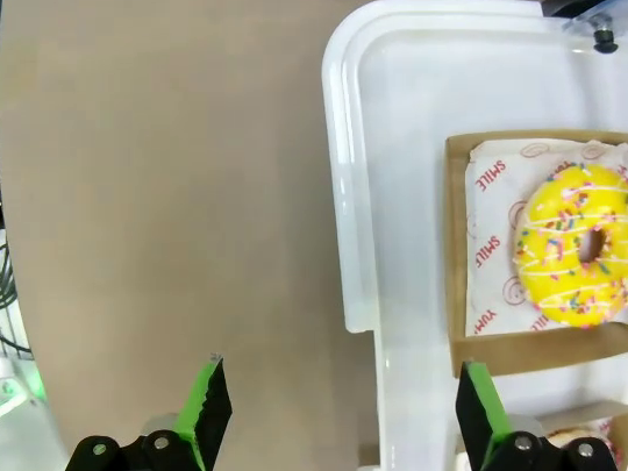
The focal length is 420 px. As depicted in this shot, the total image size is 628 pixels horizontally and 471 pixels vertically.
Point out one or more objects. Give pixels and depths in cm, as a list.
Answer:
- yellow sprinkled donut (585, 244): 20.8 cm

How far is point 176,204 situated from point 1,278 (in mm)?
361

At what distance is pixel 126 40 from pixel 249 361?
0.738ft

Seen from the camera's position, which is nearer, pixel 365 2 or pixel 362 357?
pixel 365 2

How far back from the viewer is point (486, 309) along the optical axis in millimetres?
235

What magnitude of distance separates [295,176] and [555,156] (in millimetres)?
152

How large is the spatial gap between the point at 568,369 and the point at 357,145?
0.665ft

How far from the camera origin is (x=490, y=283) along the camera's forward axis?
233mm

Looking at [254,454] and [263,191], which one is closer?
[263,191]

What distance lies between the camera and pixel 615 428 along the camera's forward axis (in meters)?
0.22

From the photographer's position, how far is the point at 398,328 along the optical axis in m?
0.24

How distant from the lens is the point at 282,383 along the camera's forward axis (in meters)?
0.26

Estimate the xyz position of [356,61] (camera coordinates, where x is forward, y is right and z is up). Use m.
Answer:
(0.202, 0.021, 0.090)

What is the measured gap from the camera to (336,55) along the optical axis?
0.20 meters

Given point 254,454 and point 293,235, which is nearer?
point 293,235

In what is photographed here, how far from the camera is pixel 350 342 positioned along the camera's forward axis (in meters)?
0.25

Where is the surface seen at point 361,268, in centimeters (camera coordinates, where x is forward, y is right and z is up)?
(21.6, 2.4, -1.7)

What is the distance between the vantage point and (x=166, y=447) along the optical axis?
89 mm
